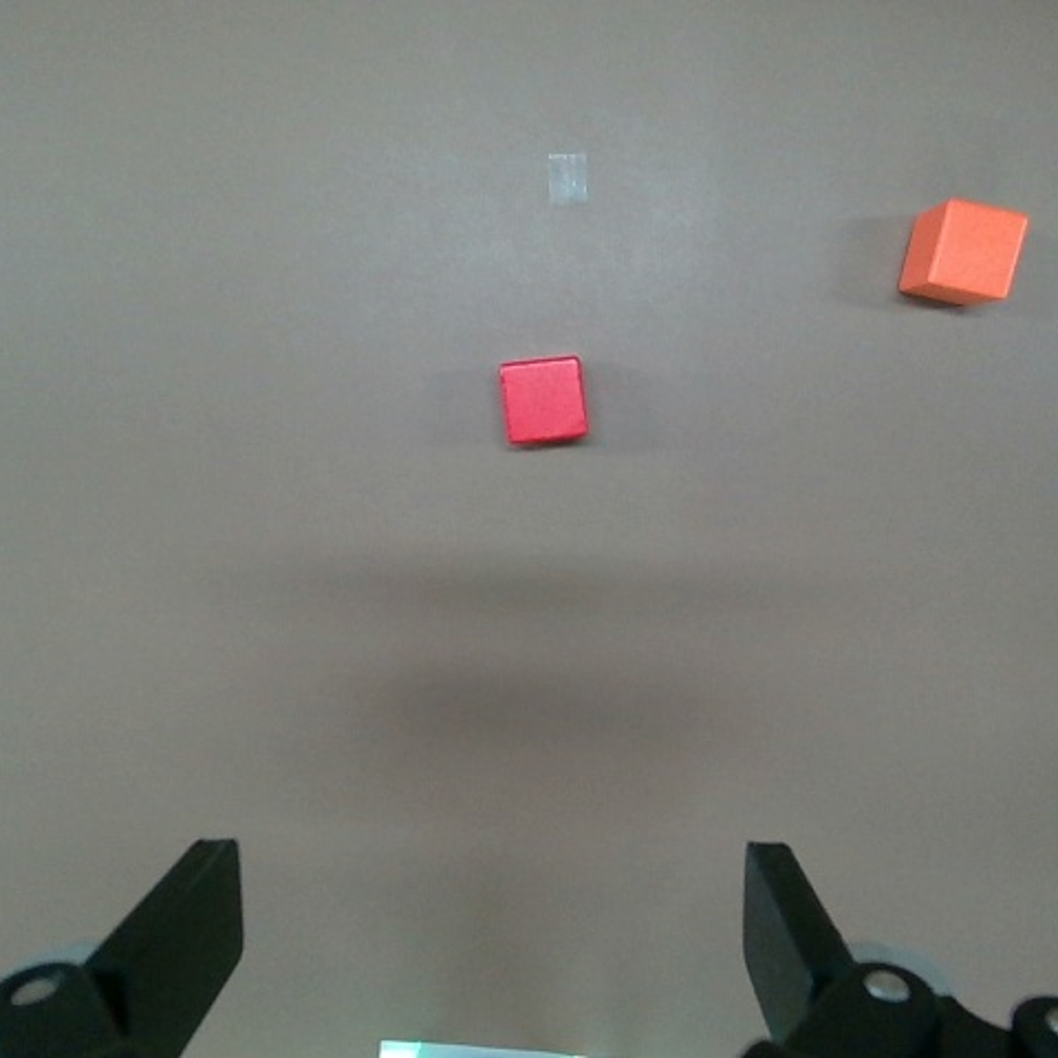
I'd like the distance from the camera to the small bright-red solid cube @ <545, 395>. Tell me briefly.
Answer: Estimated at 52.8 centimetres.
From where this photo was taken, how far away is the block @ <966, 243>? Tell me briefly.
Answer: 50.1 centimetres from the camera.
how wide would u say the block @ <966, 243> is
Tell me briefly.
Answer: About 6.2 centimetres.
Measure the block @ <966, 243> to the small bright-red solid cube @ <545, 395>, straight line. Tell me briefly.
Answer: Somewhere around 26.5 centimetres.
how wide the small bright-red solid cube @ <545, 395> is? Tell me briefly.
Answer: Approximately 4.9 centimetres.
